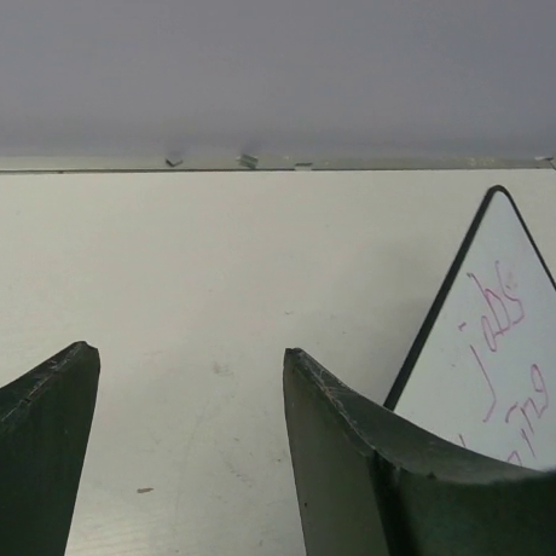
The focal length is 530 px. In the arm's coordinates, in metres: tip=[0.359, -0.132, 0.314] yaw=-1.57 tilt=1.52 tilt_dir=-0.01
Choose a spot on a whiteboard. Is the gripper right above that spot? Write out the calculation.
Whiteboard: at (501, 387)
Spot straight below the gripper: (107, 552)
Offset right in the image: about 0.261 m
Offset up in the image: about 0.098 m
Image right, in the arm's axes = (cos(yaw), sin(yaw)) = (cos(-1.57), sin(-1.57)) = (0.001, -1.000)
Image up, in the arm's axes = (-sin(yaw), cos(yaw)) = (1.000, 0.001)
Move = offset right * image right + offset up * image up = 0.261 * (0.001, -1.000) + 0.098 * (1.000, 0.001) = (0.098, -0.261) m
Goal = tip + move = (0.359, -0.132) + (0.098, -0.261) = (0.457, -0.393) m
Distance to move = sqrt(0.098^2 + (-0.261)^2) = 0.279 m
Lined up (within 0.02 m)? 0.279 >= 0.02, so no
